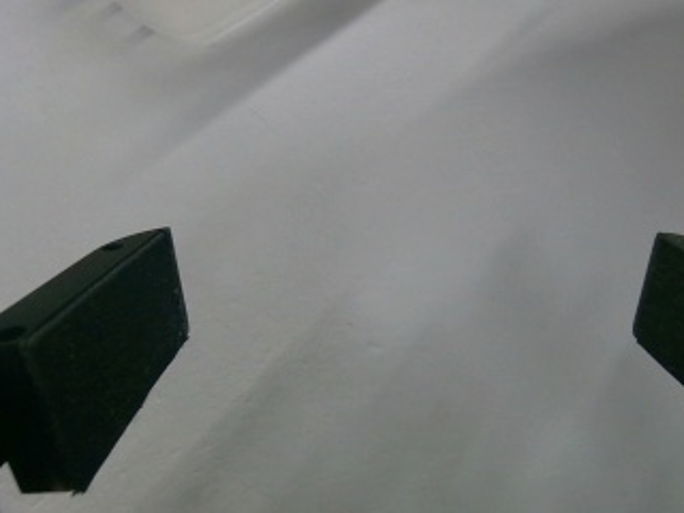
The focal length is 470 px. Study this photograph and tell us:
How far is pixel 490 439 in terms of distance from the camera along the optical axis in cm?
12.0

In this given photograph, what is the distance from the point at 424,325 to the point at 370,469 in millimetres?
42

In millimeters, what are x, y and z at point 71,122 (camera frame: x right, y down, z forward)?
(-104, -52, 187)

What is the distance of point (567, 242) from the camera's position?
0.144 m

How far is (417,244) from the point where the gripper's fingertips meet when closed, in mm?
39

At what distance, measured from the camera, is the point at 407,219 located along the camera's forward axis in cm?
15.3

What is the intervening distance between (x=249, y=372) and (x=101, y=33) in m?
0.170

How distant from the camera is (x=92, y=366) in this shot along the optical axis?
0.070m

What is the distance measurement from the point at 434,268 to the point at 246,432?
7.2 cm

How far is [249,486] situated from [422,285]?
73mm

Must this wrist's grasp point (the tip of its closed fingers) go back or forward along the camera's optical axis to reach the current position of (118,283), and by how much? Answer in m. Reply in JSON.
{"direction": "back", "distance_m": 0.035}

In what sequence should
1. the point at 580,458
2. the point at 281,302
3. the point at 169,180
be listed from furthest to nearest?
the point at 169,180 → the point at 281,302 → the point at 580,458

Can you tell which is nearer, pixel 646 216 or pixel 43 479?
pixel 43 479

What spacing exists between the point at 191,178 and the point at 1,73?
0.346 feet

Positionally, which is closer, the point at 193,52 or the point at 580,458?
the point at 580,458

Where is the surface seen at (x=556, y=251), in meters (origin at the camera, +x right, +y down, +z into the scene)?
(0.069, -0.002, 0.143)

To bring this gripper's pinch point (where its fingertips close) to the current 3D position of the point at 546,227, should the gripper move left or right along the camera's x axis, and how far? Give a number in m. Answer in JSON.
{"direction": "right", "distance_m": 0.048}

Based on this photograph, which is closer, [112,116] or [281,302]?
[281,302]

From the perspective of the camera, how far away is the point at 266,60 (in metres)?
0.194

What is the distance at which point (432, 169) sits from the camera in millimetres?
161

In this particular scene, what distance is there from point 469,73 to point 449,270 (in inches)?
3.43

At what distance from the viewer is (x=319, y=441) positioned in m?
0.125

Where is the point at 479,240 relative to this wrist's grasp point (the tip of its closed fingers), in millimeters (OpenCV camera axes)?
(26, -7, 37)

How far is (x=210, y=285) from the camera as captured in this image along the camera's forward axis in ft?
0.490

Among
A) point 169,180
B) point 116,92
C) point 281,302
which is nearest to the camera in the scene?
point 281,302

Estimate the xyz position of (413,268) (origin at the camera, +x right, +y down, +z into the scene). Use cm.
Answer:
(2.3, 0.4, 14.5)

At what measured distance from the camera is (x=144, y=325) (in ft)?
0.263
